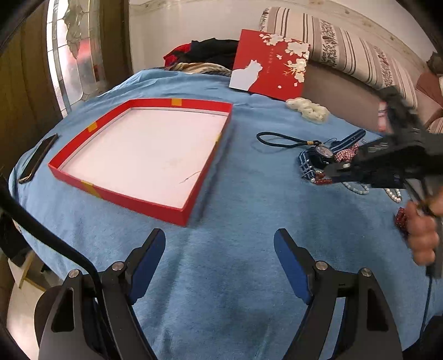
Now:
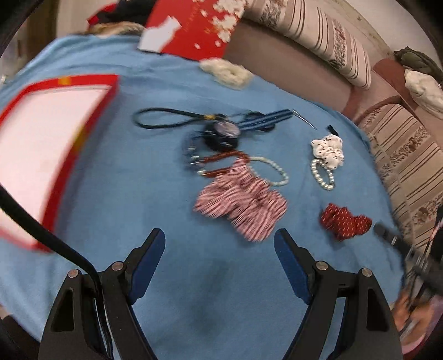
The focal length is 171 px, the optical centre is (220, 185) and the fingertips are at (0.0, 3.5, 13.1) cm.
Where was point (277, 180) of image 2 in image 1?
[361, 191]
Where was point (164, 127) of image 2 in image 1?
[282, 146]
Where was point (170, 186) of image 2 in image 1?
[295, 191]
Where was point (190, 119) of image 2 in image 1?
[297, 143]
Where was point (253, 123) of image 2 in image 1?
[339, 146]
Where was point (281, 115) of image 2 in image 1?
[357, 135]
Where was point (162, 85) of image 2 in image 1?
[264, 116]
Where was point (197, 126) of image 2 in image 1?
[302, 149]
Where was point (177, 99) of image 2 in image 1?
[280, 127]
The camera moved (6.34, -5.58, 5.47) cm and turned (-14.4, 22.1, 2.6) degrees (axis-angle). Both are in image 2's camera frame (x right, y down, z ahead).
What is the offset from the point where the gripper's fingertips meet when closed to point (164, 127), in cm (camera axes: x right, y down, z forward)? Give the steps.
Same point in image 1: (282, 146)
Lens distortion: too large to triangulate
Estimated depth ≈ 20.9 cm
Right of the camera ≈ -7.4 cm
Down from the camera ≈ -7.6 cm
Offset = (right, down, depth) − fingertips = (-7.4, -7.6, 20.9) − (0.0, 3.5, 13.1) = (-7.4, -11.1, 7.8) cm
Between the fingers? no
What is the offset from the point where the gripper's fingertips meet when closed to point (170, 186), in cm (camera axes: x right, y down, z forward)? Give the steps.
Same point in image 1: (295, 191)
Lens distortion: too large to triangulate
Estimated depth ≈ 17.3 cm
Right of the camera ≈ -5.2 cm
Down from the camera ≈ 0.2 cm
Offset = (right, down, depth) − fingertips = (-5.2, 0.2, 17.3) − (0.0, 3.5, 13.1) = (-5.2, -3.3, 4.2) cm
Between the fingers? no
